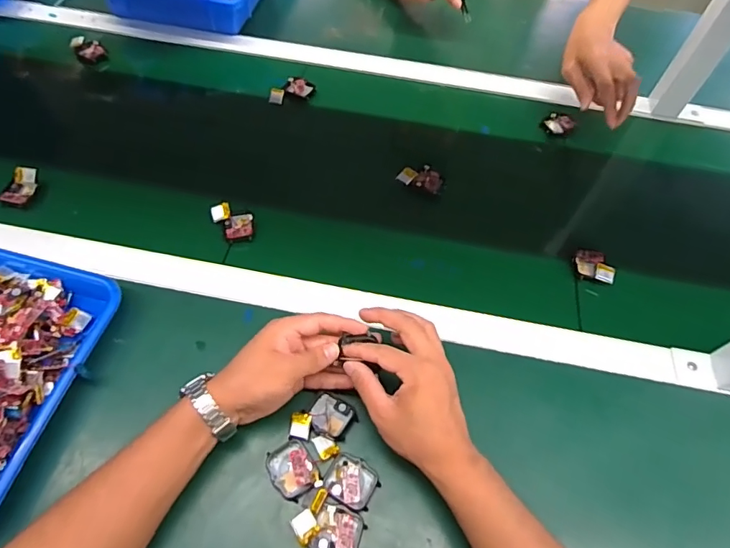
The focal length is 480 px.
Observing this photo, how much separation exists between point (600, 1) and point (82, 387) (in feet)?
2.648

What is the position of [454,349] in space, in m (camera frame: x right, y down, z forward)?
(0.095, 0.080, 0.507)

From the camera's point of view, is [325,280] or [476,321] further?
[325,280]

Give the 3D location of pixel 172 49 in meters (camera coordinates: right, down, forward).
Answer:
(-0.338, -0.394, 0.829)

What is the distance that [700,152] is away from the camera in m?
0.747

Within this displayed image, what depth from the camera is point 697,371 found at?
49.8cm

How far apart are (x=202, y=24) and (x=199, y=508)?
2.260ft

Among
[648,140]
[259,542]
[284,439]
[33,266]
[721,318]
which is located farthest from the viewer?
[648,140]

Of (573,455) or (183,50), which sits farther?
(183,50)

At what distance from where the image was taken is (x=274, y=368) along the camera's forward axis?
16.11 inches

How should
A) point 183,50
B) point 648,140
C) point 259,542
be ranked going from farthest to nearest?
1. point 183,50
2. point 648,140
3. point 259,542

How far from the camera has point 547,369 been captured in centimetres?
49.8

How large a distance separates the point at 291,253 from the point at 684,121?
614 mm

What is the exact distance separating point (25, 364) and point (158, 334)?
0.380 ft

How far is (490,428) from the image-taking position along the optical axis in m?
0.467

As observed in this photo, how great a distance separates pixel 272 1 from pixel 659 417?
87.0 cm

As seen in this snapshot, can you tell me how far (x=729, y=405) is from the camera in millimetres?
478

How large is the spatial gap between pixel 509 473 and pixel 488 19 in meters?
0.951

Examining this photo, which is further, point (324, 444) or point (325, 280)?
point (325, 280)

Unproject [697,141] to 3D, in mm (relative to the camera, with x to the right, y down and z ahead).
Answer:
(514, -205, 740)

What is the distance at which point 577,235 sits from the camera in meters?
0.941

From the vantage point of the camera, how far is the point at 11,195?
0.559 metres

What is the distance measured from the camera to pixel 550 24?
3.352 feet
